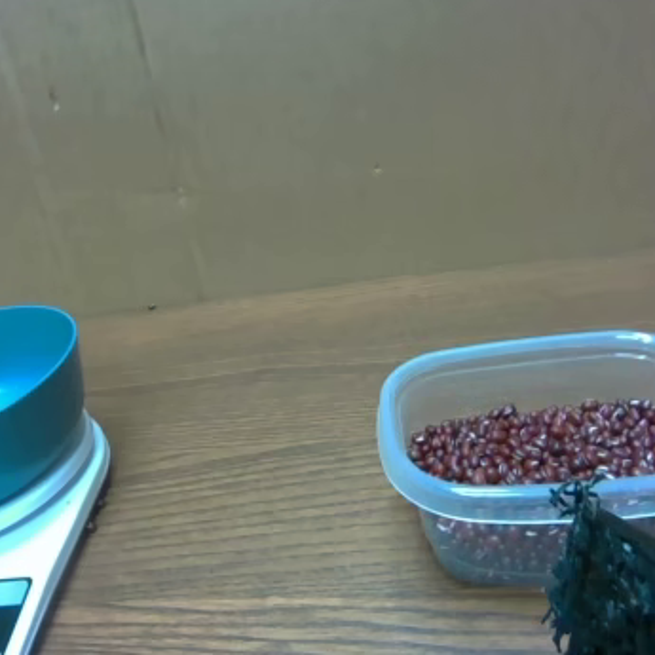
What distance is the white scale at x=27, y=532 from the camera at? about 344 mm
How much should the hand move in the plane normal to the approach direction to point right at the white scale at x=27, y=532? left by 136 mm / down by 185 mm
